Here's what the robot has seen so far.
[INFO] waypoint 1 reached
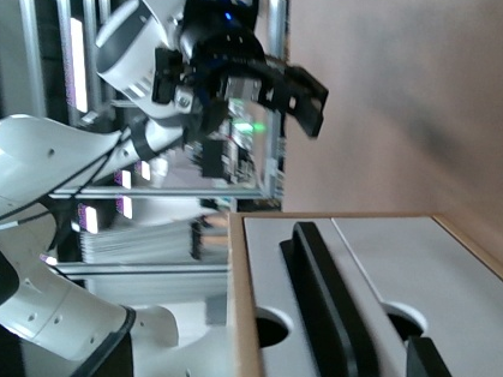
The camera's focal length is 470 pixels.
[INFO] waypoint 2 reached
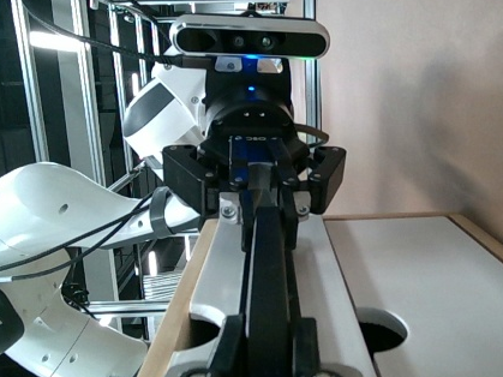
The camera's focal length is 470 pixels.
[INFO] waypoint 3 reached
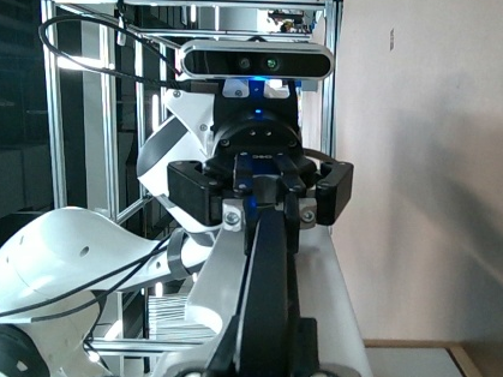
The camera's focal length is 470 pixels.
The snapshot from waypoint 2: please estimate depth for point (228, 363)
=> The depth of point (228, 363) is 0.131 m.
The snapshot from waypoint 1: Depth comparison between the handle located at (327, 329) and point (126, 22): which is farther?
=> Between the handle located at (327, 329) and point (126, 22), the object deeper in the scene is point (126, 22).
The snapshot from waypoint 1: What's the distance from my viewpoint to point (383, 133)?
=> From where the picture was taken, point (383, 133) is about 0.592 m away.
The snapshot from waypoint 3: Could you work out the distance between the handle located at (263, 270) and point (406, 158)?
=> The straight-line distance between the handle located at (263, 270) and point (406, 158) is 0.428 m.
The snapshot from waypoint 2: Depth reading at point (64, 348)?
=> Seen from the camera, point (64, 348) lies at a depth of 0.618 m.
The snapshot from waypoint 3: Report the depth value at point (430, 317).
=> The z-distance from the camera to point (430, 317) is 0.456 m.
